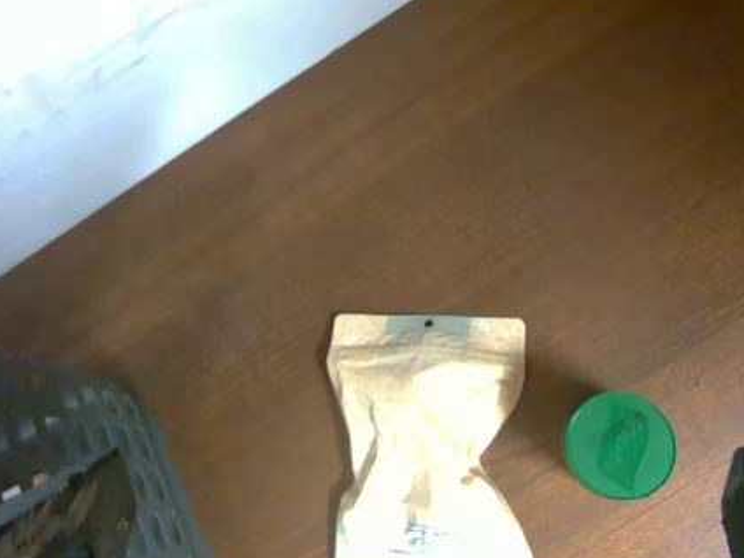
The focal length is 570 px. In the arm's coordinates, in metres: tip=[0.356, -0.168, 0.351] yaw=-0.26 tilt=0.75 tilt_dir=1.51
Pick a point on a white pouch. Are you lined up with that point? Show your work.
White pouch: pixel (430, 465)
Where the gripper would land if it went straight down: (518, 454)
Gap right in the image ≈ -0.060 m
Gap up in the image ≈ -0.008 m
Image right, in the arm's axes = (cos(yaw), sin(yaw)) = (cos(-0.26), sin(-0.26)) = (0.966, -0.257)
Image up, in the arm's axes = (-sin(yaw), cos(yaw)) = (0.257, 0.966)
Move = gap right * image right + gap up * image up = -0.060 * (0.966, -0.257) + (-0.008) * (0.257, 0.966) = (-0.060, 0.008) m
Target = tip + move = (0.356, -0.168) + (-0.060, 0.008) = (0.296, -0.160) m
Distance to move = sqrt((-0.060)^2 + 0.008^2) = 0.061 m
Lined up (within 0.02 m)? 0.061 >= 0.02, so no
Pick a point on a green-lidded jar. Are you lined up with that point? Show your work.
Green-lidded jar: pixel (620, 444)
Where the gripper would land if it went straight down: (518, 454)
Gap right in the image ≈ 0.065 m
Gap up in the image ≈ 0.007 m
Image right, in the arm's axes = (cos(yaw), sin(yaw)) = (cos(-0.26), sin(-0.26)) = (0.966, -0.257)
Image up, in the arm's axes = (-sin(yaw), cos(yaw)) = (0.257, 0.966)
Move = gap right * image right + gap up * image up = 0.065 * (0.966, -0.257) + 0.007 * (0.257, 0.966) = (0.065, -0.010) m
Target = tip + move = (0.356, -0.168) + (0.065, -0.010) = (0.421, -0.178) m
Distance to move = sqrt(0.065^2 + (-0.010)^2) = 0.066 m
Lined up (within 0.02 m)? 0.066 >= 0.02, so no
